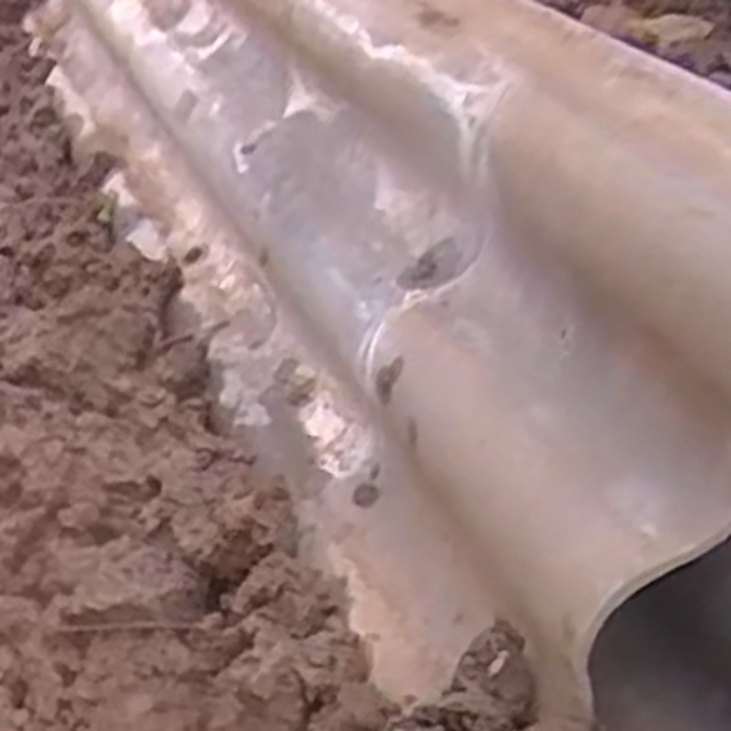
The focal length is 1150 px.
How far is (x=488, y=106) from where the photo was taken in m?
0.66

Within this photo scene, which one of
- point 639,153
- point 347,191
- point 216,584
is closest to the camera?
point 639,153

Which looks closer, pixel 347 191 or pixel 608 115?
pixel 608 115

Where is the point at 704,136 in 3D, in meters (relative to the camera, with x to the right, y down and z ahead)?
(0.148, -0.099, 0.548)

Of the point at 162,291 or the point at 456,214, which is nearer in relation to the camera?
the point at 456,214

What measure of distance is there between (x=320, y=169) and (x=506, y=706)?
0.47 metres

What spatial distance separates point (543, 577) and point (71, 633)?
11.92 inches

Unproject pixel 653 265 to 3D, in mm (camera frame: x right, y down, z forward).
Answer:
(123, -41, 524)

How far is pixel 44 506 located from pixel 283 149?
33.0 centimetres

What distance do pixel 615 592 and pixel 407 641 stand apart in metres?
0.14

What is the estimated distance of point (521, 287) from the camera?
0.63m

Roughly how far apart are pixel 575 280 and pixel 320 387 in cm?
24.0

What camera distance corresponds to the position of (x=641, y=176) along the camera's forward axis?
54.6cm

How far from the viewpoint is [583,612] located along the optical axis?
48.7 cm

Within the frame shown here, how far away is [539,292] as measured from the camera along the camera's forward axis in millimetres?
614

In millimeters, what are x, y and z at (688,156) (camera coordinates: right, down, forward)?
(141, -90, 545)

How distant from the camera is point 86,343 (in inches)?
34.19

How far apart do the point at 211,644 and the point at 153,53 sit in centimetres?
77.0

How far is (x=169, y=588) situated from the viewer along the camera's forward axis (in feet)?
2.17

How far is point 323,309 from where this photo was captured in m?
0.76

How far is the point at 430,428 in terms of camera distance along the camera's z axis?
2.003 ft

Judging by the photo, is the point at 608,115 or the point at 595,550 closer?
the point at 595,550

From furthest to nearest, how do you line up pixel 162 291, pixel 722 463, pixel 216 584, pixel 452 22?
pixel 162 291 → pixel 452 22 → pixel 216 584 → pixel 722 463
